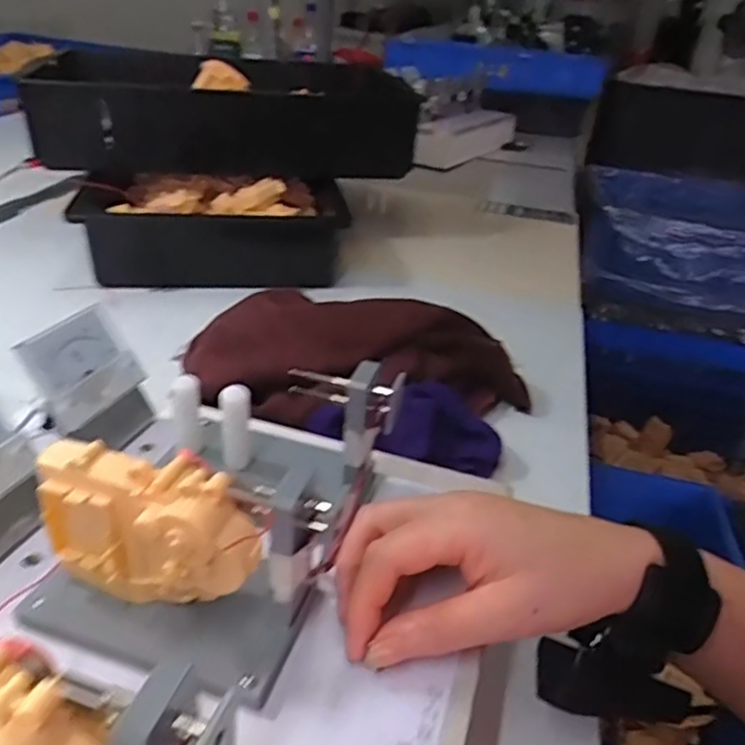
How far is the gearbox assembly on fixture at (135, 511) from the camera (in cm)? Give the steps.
Edges: (46, 529), (262, 529)
Real size ≈ 9.4 cm
Size in the image = 262 - 46 = 216 px
Focal length ≈ 660 px
Distance = focal length × real size / size in the image = 660 × 9.4 / 216 = 28.7 cm
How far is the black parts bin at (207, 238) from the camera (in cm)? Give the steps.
Edges: (64, 217), (350, 217)
Real size ≈ 36.8 cm
Size in the image = 350 - 64 = 286 px
Distance = focal length × real size / size in the image = 660 × 36.8 / 286 = 84.9 cm
